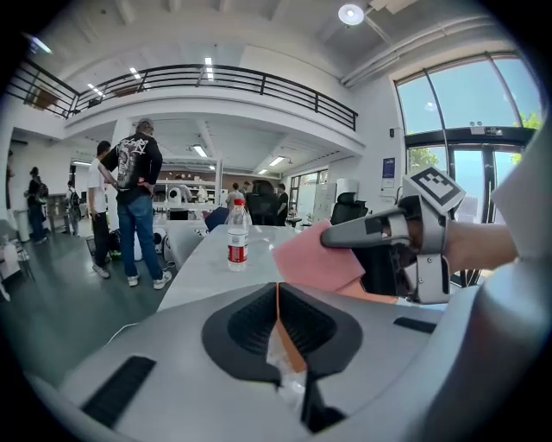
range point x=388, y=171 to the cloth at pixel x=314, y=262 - 3.35m
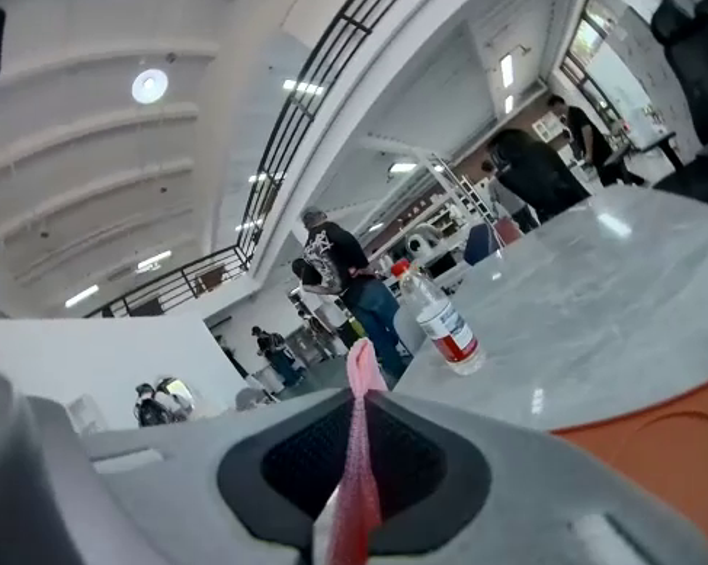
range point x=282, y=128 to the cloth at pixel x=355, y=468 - 4.14m
